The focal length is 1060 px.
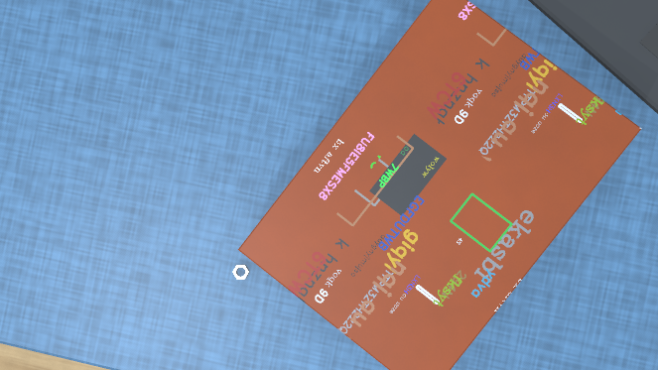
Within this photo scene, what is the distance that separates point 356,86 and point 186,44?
0.121 meters

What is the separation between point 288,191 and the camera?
25.83 inches

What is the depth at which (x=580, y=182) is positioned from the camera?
64.0 cm

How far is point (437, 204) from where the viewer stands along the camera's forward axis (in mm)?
647

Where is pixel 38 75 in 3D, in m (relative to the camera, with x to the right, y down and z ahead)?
(-0.202, -0.076, 0.733)

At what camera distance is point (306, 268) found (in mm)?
653

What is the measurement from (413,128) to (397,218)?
0.056 m

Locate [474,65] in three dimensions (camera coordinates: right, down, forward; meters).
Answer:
(0.088, -0.072, 0.649)

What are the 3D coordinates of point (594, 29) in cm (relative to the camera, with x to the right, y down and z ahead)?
(17.0, -10.0, 68.9)

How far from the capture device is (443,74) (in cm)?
65.1

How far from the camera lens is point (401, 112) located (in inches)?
25.66

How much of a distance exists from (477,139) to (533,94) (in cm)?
4.2

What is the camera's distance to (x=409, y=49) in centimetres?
65.3

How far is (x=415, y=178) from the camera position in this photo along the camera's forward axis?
649 mm

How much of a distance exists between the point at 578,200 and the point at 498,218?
0.157ft

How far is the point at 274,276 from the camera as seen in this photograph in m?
0.654
